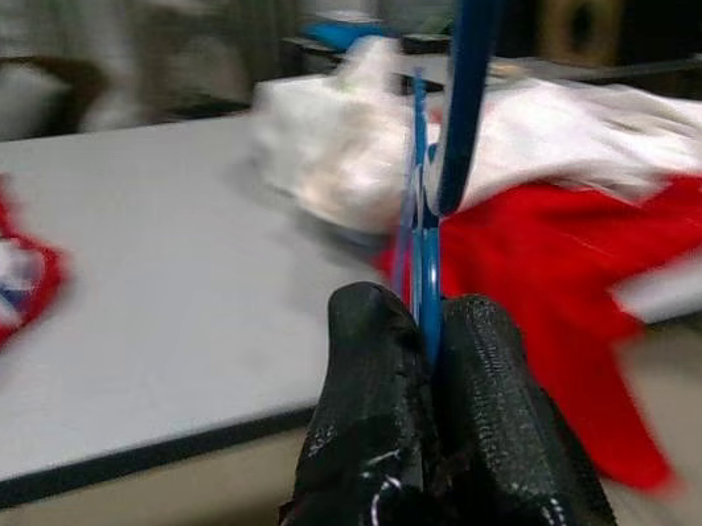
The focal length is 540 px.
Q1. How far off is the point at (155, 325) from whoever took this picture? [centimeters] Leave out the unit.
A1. 33.1

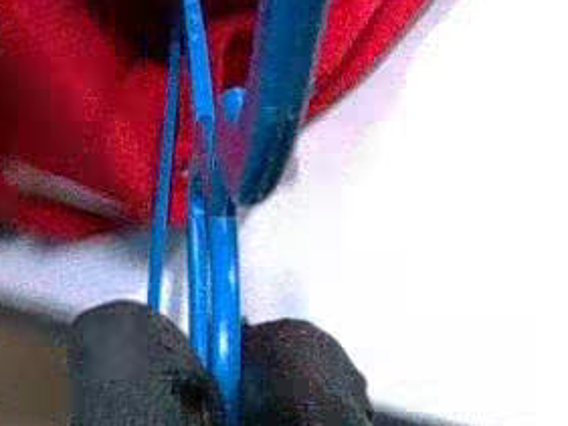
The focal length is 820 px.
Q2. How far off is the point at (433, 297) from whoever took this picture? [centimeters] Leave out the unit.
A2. 22.6

